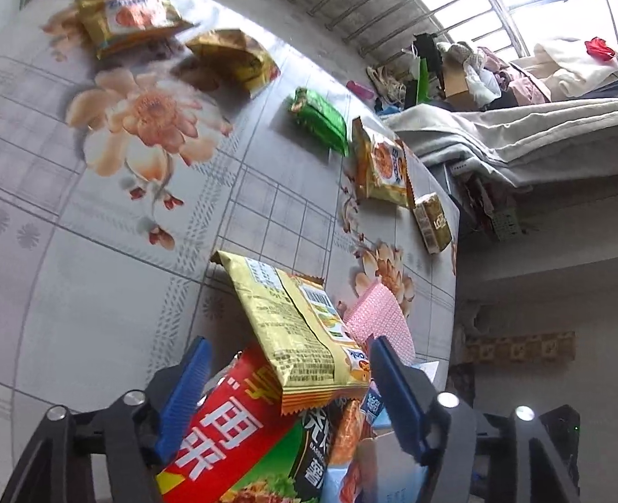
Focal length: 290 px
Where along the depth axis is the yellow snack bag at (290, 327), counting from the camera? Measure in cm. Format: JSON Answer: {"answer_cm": 14.0}
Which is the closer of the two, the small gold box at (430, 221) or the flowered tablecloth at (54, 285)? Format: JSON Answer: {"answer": "flowered tablecloth"}
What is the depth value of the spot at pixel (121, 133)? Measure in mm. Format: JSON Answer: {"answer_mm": 149}
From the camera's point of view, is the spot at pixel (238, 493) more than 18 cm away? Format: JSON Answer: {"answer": false}
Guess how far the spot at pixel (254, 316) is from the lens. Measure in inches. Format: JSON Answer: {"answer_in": 5.3}
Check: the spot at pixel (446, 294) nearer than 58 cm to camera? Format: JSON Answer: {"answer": true}
